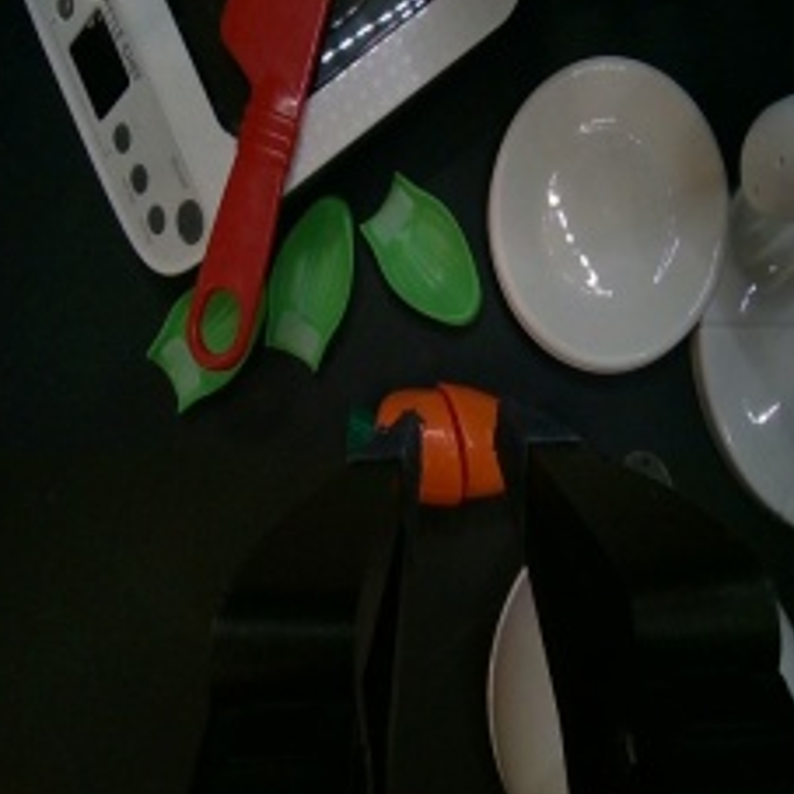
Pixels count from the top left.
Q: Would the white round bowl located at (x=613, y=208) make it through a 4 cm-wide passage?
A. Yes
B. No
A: B.
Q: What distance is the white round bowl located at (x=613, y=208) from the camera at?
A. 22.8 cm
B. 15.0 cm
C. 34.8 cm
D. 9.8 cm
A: A.
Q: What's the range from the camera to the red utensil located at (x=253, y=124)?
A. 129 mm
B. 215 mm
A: B.
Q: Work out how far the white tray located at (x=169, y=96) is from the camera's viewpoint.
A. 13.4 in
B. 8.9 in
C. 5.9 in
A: B.
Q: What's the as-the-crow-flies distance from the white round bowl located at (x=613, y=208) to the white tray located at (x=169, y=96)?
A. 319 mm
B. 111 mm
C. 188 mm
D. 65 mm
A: C.
